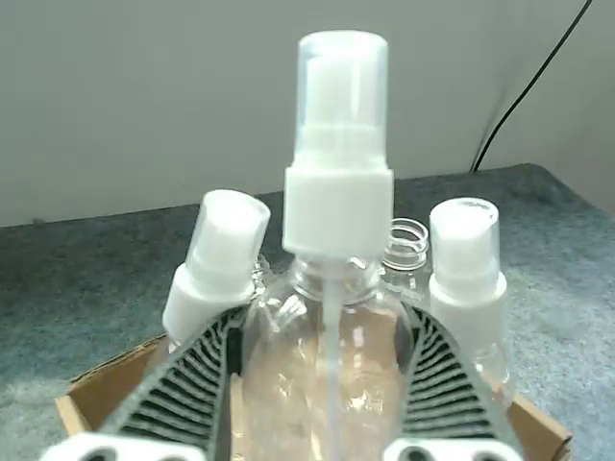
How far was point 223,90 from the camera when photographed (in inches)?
13.60

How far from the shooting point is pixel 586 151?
51.7cm

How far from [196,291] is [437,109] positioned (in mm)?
366

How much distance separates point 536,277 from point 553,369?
0.090 m

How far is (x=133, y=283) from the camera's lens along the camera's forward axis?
0.982 feet

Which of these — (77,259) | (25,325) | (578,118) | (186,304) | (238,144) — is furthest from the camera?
(578,118)

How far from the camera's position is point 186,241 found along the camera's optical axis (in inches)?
13.47

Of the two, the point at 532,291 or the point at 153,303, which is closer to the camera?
the point at 153,303

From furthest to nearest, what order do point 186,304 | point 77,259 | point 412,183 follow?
point 412,183 → point 77,259 → point 186,304

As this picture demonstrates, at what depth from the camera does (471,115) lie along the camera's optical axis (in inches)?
17.22

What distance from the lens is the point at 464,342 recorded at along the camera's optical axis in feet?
0.421

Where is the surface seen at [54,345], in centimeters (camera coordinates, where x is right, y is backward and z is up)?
(-15.4, -25.3, -6.6)

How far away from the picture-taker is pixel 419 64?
0.387 meters

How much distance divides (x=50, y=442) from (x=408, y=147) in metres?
0.366

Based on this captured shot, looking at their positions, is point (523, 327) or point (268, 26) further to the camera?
point (268, 26)

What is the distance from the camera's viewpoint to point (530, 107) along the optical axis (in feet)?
1.492

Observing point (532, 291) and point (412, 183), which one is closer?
point (532, 291)

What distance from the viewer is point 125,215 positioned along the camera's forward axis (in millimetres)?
368

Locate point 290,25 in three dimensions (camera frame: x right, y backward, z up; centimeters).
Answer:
(-2.1, -33.4, 15.8)

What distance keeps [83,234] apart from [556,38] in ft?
1.514

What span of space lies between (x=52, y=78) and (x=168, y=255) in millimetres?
147

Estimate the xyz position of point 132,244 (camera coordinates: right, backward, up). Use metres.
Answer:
(-0.144, -0.336, -0.010)

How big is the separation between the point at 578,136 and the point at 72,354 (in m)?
0.536
